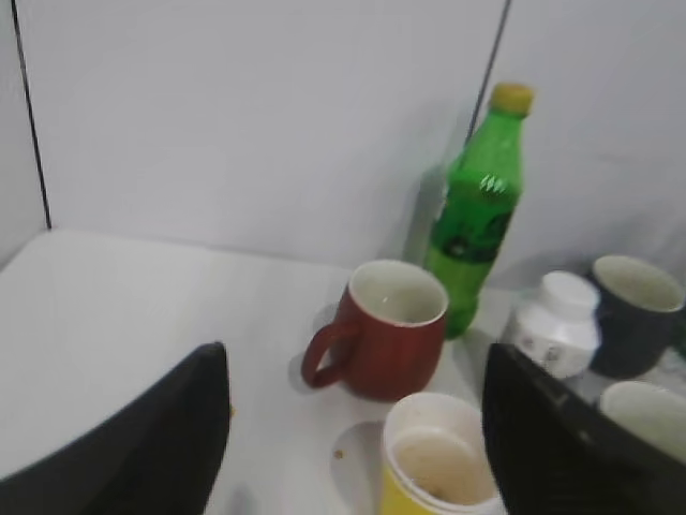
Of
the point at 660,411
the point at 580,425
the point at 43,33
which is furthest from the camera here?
the point at 43,33

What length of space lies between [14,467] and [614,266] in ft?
1.729

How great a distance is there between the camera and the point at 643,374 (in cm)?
50.0

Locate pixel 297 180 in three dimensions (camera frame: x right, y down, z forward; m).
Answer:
(-0.047, -0.061, 0.545)

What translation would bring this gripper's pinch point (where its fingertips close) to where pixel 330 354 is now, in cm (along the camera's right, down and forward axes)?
(-1.3, 6.0, 31.9)

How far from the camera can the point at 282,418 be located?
40.3 cm

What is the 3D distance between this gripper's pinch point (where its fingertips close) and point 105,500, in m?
0.064

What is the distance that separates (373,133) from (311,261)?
16.4cm

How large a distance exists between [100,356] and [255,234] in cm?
20.4

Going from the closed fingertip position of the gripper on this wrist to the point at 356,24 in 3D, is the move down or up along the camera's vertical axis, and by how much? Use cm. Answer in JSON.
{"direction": "up", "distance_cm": 22.4}

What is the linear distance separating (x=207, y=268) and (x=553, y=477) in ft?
1.638

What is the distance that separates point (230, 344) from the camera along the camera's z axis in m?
0.462

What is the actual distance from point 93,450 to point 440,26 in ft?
1.505

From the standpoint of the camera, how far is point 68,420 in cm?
37.6

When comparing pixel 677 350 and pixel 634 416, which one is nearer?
pixel 634 416

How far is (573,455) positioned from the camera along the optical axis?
0.255ft

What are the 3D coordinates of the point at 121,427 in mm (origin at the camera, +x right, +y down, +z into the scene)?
(-34, 29, 82)

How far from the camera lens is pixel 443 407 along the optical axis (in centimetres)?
33.7

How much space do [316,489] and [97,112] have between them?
39.8cm

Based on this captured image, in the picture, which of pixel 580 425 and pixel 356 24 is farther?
pixel 356 24

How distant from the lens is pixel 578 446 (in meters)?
0.077

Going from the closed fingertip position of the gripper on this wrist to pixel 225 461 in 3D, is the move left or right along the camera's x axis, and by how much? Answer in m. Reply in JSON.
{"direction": "left", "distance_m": 0.084}

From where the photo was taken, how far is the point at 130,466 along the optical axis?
0.236 ft

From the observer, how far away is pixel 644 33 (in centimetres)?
46.3

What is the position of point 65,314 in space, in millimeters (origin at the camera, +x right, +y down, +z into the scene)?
(-242, 65, 464)

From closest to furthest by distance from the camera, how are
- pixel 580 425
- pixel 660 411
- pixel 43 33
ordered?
pixel 580 425 → pixel 660 411 → pixel 43 33

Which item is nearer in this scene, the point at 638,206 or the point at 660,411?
the point at 660,411
